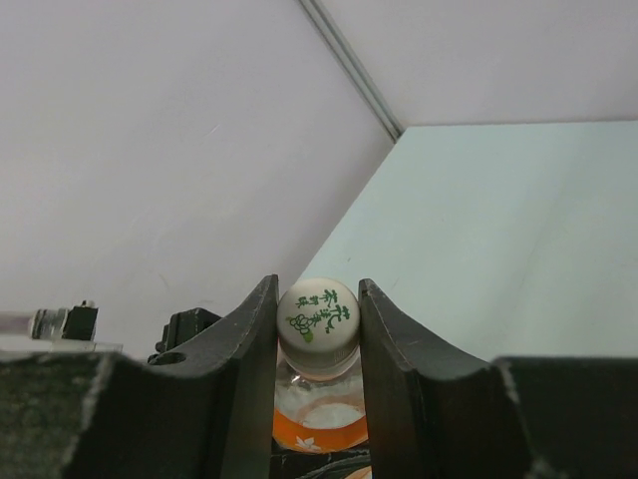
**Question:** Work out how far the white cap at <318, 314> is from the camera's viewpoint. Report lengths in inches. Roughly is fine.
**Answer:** The camera is 5 in from the white cap at <318, 314>.

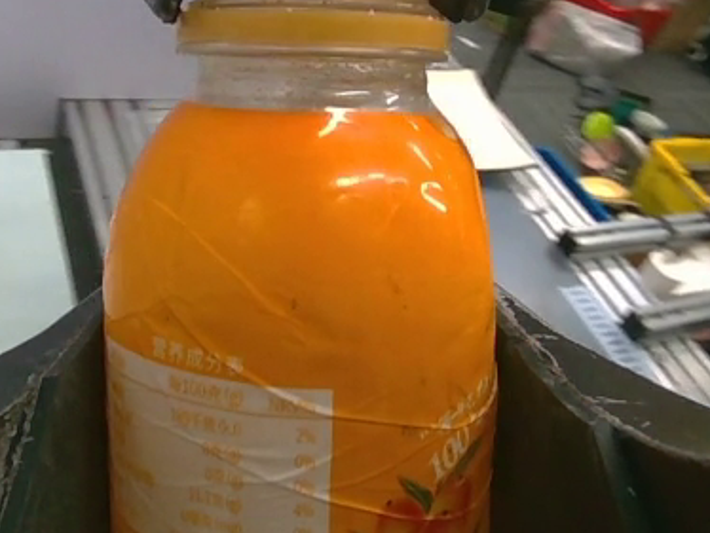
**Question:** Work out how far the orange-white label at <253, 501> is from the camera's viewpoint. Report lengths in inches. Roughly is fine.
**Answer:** The camera is 4 in from the orange-white label at <253, 501>.

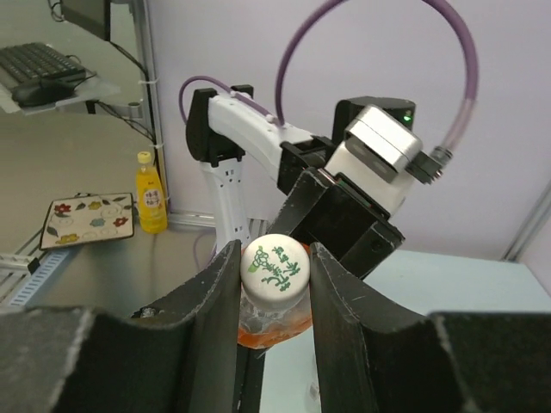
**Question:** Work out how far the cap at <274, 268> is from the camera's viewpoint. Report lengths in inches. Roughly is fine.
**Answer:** The camera is 6 in from the cap at <274, 268>.

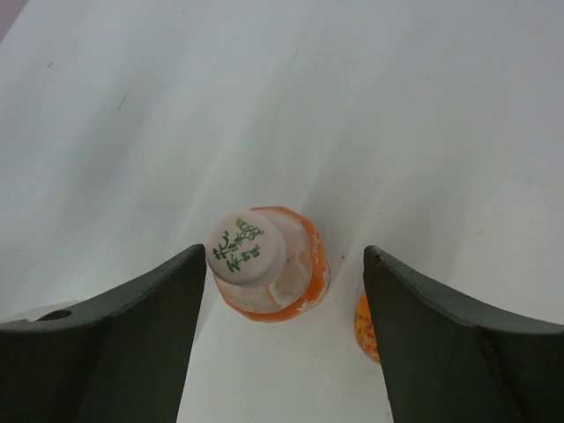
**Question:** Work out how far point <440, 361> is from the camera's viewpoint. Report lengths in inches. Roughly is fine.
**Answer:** The camera is 3 in from point <440, 361>.

